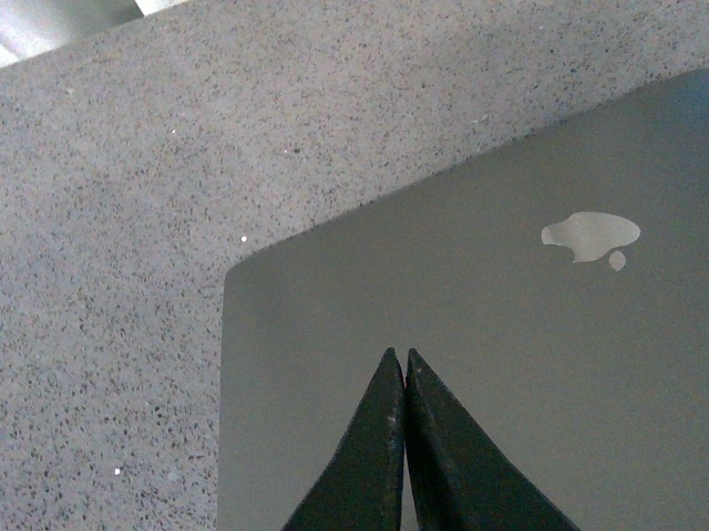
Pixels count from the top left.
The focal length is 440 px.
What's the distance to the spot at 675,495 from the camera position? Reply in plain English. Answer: The depth of the spot at 675,495 is 0.184 meters.
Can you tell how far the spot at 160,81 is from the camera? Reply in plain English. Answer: The spot at 160,81 has a depth from the camera of 0.306 meters.
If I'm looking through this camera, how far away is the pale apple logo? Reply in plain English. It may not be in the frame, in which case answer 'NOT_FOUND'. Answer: From the viewpoint of this photo, the pale apple logo is 0.230 meters away.
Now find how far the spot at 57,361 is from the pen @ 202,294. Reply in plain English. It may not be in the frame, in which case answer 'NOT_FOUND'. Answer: NOT_FOUND
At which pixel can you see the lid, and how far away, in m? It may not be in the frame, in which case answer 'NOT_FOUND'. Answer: 487,365, 0.214 meters
